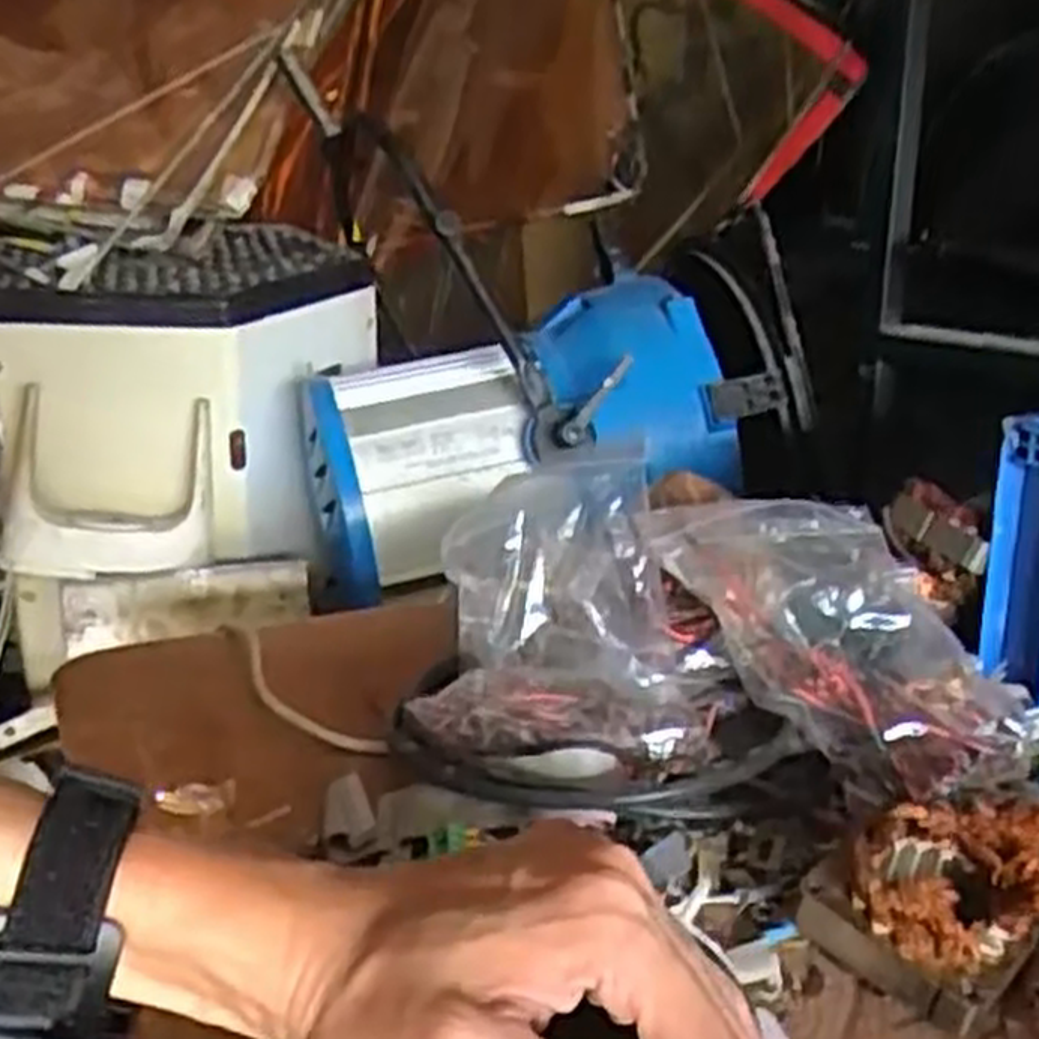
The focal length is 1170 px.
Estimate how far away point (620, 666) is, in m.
0.626
